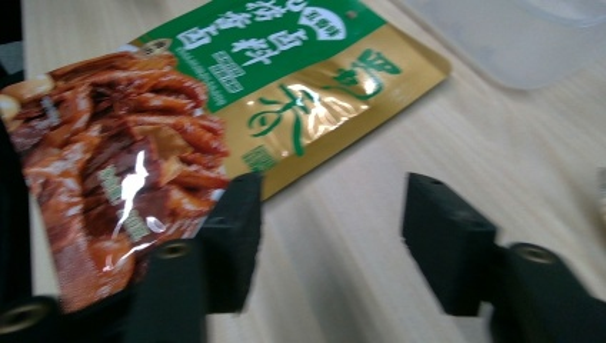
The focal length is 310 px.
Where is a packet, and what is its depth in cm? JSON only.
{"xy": [250, 86], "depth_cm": 17.6}
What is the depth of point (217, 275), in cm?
7.2
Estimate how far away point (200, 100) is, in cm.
17.1
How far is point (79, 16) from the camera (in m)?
0.24
